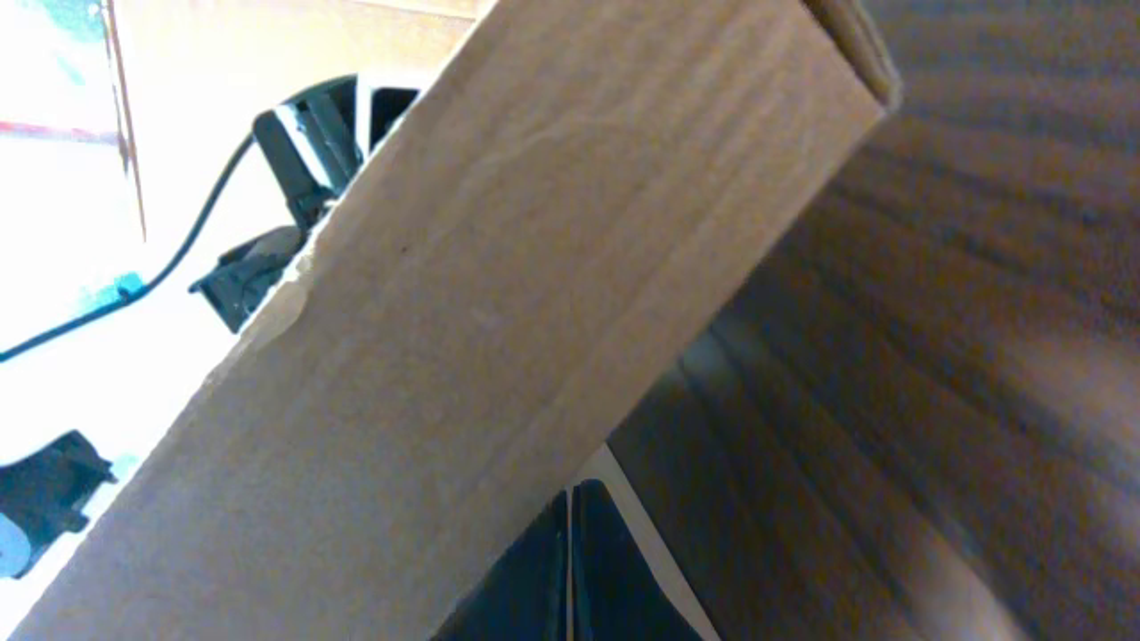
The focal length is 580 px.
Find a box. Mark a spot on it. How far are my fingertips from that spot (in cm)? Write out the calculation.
Where the fingertips would meet: at (563, 530), depth ~ 9.5 cm
Box: at (627, 134), depth ~ 6.3 cm
Ahead = object depth - fingertip depth = 6.3 - 9.5 = -3.2 cm
Right of the fingertips ~ 0.7 cm
Down from the fingertips ~ -5.5 cm
Distance = sqrt(ahead**2 + right**2 + down**2) = sqrt((-3.2)**2 + 0.7**2 + (-5.5)**2) = 6.4 cm
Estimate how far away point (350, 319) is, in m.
0.064
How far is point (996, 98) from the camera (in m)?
0.071
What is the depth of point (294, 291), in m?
0.062
